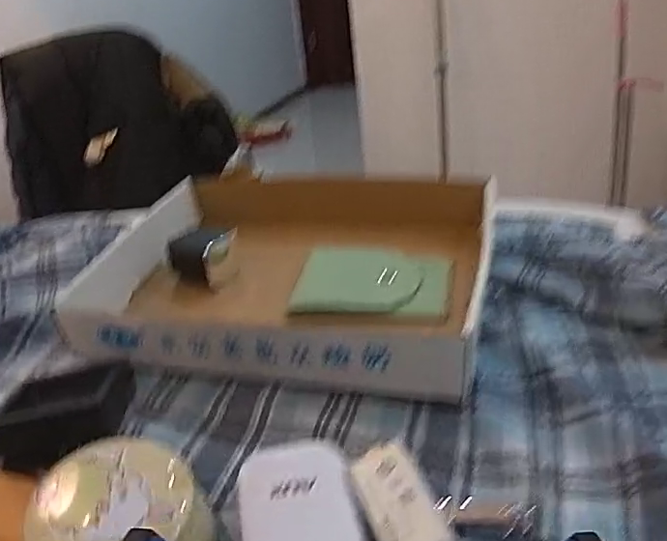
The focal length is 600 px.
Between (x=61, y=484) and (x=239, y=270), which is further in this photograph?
(x=239, y=270)

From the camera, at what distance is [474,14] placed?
5.055ft

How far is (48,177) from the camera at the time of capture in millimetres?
1518

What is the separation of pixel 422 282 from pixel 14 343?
284mm

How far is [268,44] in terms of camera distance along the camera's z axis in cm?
397.2

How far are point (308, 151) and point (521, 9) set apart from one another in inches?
70.81

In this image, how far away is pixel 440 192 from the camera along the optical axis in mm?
417

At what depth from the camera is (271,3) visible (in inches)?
154.44

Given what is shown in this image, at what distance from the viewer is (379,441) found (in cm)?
26.5

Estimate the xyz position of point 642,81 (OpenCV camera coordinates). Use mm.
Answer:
(842, -565, 1449)

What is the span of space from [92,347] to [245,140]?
9.988 ft

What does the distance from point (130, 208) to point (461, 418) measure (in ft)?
4.71

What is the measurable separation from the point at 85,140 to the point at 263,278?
1.33 metres

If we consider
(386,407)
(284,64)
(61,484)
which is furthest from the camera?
(284,64)

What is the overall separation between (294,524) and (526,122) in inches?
64.46

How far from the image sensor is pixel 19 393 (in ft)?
0.96

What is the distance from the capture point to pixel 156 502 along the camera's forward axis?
0.613 feet

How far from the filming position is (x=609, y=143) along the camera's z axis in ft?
5.13

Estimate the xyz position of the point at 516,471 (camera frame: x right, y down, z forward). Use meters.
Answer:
(0.079, 0.085, 0.236)

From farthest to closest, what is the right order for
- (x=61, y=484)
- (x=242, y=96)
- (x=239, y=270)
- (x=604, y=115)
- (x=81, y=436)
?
1. (x=242, y=96)
2. (x=604, y=115)
3. (x=239, y=270)
4. (x=81, y=436)
5. (x=61, y=484)

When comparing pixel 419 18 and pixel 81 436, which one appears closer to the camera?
pixel 81 436

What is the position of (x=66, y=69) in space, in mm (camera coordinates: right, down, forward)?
(-708, -567, 1424)

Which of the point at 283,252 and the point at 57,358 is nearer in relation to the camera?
the point at 57,358
